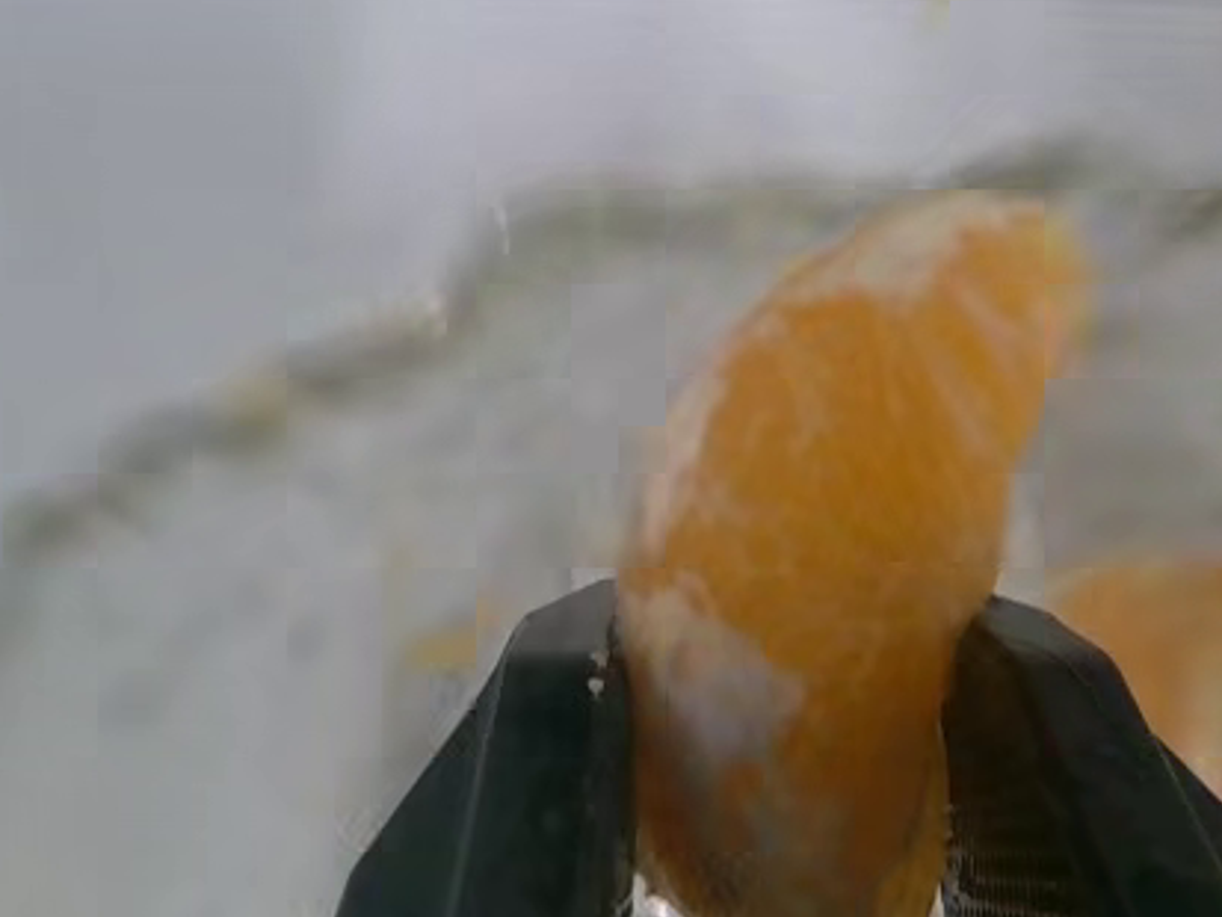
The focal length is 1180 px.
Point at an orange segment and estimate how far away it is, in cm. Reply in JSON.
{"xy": [815, 551], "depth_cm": 7.9}
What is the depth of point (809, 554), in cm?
7.9
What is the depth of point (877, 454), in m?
0.080
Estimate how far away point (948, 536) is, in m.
0.082
